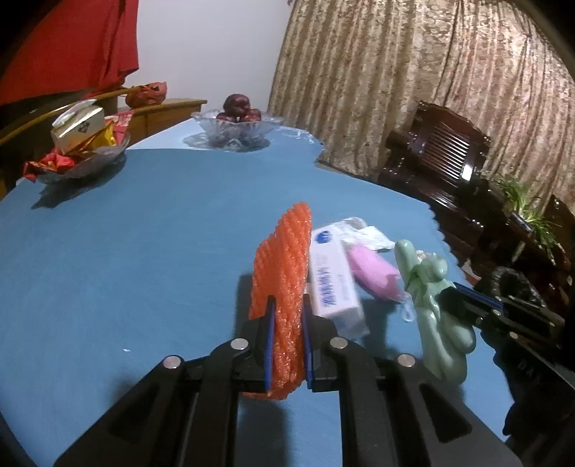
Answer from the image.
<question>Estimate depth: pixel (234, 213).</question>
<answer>That's 31.3 centimetres.</answer>
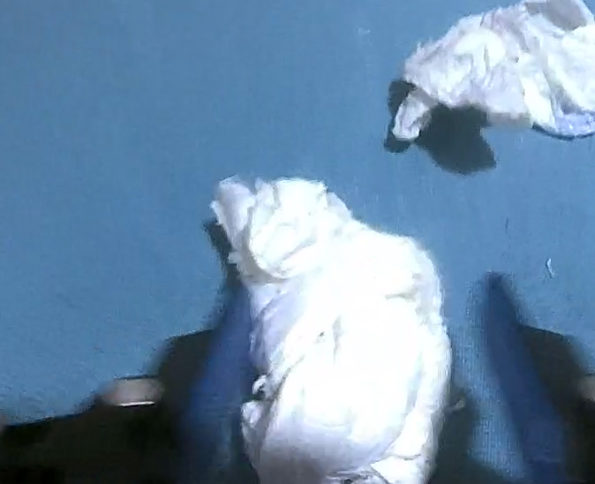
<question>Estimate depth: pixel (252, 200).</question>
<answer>That's 13.5 centimetres.</answer>
